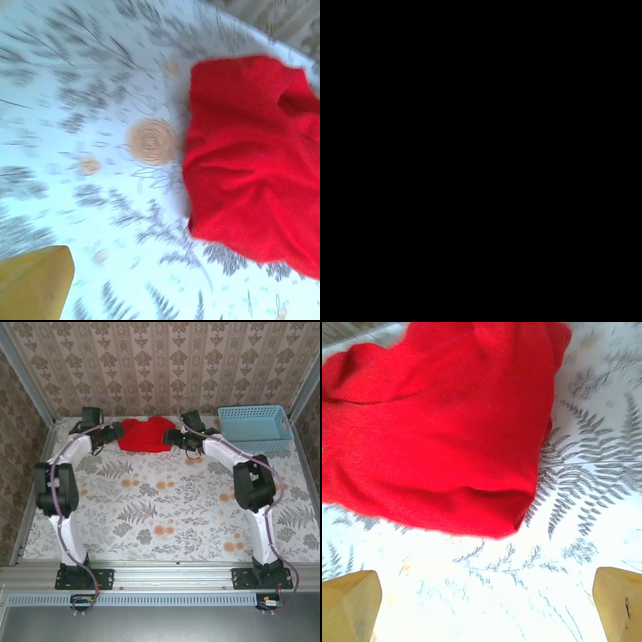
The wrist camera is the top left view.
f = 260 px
How far ahead of the fingertips, along the approach axis, is the shirt located at column 280, row 173, in cm? Digits only. -> 10.0
You're trying to reach the shirt located at column 280, row 173. Move left or right? -> right
